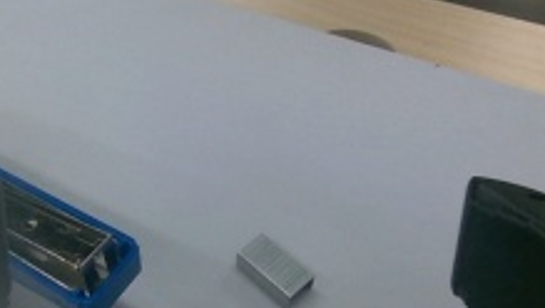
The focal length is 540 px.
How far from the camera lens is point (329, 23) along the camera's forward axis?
344mm

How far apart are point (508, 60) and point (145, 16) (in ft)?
0.667

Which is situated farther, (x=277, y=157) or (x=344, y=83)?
(x=344, y=83)

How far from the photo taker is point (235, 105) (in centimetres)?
24.8

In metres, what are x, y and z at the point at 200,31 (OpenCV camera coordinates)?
(-0.039, -0.066, 0.290)

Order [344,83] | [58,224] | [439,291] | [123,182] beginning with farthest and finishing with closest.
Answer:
[344,83] → [123,182] → [439,291] → [58,224]

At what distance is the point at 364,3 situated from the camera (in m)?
0.363

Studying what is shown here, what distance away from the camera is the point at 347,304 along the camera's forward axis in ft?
0.593

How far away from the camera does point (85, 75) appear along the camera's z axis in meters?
0.256

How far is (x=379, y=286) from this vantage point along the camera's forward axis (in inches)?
7.37

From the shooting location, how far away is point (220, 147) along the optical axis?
228 millimetres

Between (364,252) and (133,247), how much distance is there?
86mm

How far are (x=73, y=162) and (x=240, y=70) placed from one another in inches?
3.75

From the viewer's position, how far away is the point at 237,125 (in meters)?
0.239

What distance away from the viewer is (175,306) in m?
0.173

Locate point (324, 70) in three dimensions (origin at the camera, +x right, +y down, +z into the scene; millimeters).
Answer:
(24, -40, 272)

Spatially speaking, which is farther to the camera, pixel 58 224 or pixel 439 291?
pixel 439 291

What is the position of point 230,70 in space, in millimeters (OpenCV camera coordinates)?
(-22, -41, 267)

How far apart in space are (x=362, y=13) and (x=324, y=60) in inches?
3.60

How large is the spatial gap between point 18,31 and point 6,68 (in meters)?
0.035

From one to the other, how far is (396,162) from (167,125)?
97mm

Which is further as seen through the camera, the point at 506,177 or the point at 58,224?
the point at 506,177

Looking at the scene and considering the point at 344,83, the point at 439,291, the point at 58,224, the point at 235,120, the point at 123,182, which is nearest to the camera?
the point at 58,224
